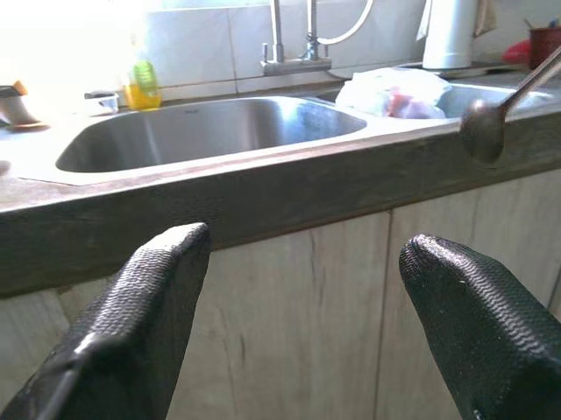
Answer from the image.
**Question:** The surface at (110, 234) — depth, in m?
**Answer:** It's 0.324 m away.

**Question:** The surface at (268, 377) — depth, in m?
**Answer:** It's 0.507 m away.

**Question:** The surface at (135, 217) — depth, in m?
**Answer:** It's 0.325 m away.

